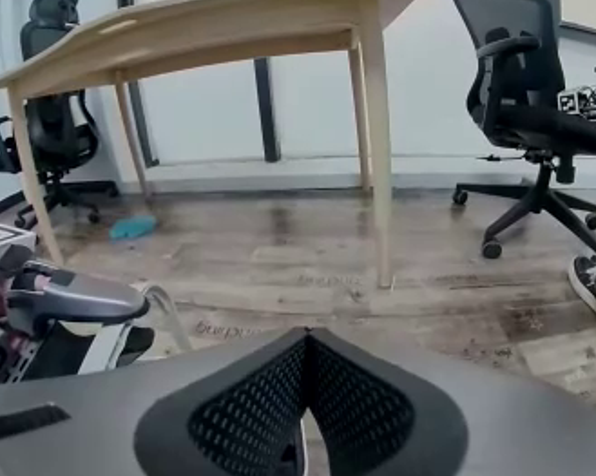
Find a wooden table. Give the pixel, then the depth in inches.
265,15, 16.8 inches
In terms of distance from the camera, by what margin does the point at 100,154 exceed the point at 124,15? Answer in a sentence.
Behind the point at 124,15, at a greater camera distance, sits the point at 100,154, by 42.2 inches.
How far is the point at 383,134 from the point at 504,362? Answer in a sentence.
distance from the point at 383,134 to the point at 504,362 is roughly 21.1 inches
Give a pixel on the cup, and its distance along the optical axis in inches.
I can't see the cup here.
